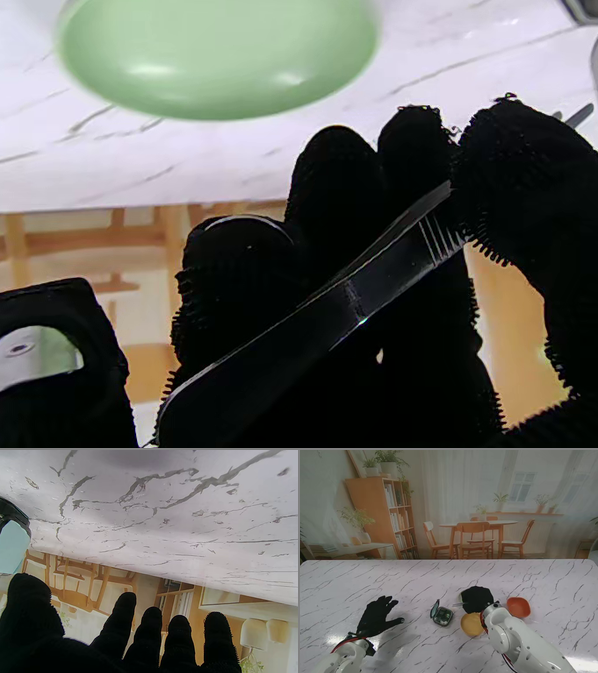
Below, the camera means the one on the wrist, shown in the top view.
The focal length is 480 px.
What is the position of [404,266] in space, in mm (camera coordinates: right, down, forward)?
(22, 9, 97)

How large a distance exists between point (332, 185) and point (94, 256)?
398 mm

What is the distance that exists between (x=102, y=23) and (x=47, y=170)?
0.174 m

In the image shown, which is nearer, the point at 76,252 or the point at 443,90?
the point at 443,90

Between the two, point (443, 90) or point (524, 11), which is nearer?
point (524, 11)

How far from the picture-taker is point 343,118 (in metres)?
0.265

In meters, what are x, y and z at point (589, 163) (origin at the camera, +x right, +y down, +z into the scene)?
(0.046, -0.010, 0.071)

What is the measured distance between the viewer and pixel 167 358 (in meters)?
0.473

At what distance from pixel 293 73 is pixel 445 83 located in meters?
0.092

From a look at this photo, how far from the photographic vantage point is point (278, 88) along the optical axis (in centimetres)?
19.2

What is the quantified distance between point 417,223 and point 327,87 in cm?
11.0

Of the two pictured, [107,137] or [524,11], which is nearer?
[524,11]

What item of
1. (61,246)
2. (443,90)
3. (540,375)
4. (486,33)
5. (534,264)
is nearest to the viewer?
(534,264)

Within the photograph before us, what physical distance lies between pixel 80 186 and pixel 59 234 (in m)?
0.138

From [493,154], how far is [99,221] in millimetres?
429

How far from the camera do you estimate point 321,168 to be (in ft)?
0.352

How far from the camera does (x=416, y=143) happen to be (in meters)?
0.105

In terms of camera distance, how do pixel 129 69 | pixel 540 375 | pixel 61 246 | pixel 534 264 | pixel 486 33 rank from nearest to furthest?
pixel 534 264 → pixel 129 69 → pixel 486 33 → pixel 61 246 → pixel 540 375

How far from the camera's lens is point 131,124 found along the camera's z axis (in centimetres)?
24.3

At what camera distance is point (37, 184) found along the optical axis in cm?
31.2

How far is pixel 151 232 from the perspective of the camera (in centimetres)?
46.4

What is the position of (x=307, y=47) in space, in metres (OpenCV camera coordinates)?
(0.004, -0.063, 0.171)

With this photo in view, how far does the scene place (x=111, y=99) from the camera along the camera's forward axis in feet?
0.580
